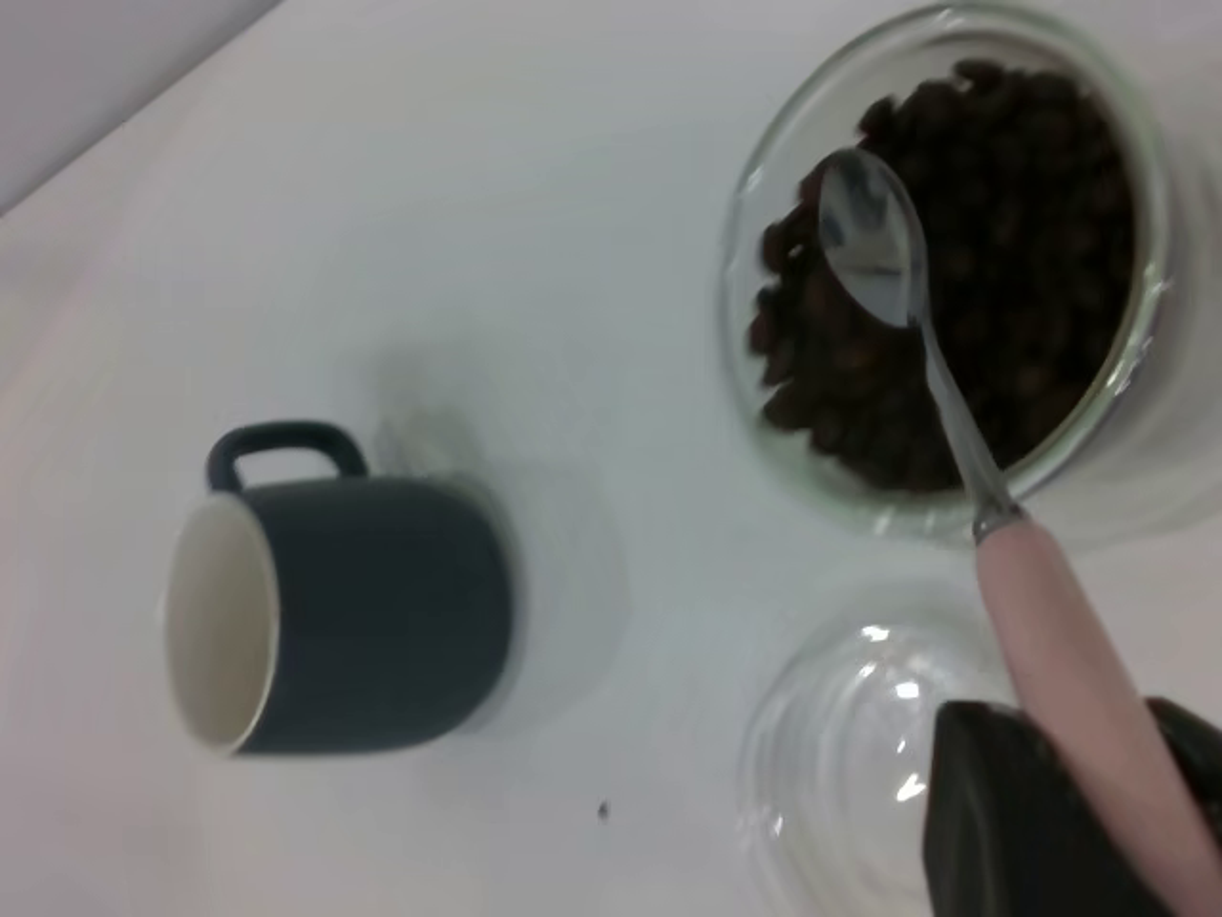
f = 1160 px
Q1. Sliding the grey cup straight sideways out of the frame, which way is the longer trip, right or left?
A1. right

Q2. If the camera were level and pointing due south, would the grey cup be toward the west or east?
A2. east

